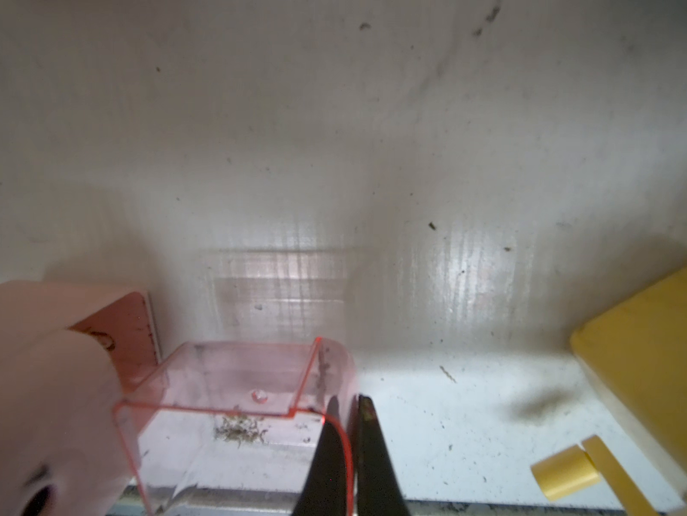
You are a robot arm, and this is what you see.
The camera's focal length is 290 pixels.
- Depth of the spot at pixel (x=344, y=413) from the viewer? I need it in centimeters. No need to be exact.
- Approx. 9 cm.
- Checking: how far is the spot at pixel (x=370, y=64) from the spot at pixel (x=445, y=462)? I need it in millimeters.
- Approx. 152 mm.
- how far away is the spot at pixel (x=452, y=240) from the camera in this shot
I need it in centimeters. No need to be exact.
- Approx. 10 cm.
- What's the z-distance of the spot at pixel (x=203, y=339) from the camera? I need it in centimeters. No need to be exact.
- Approx. 12 cm.
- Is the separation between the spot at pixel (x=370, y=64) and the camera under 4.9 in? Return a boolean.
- True
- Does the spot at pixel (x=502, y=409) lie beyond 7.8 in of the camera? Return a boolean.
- False
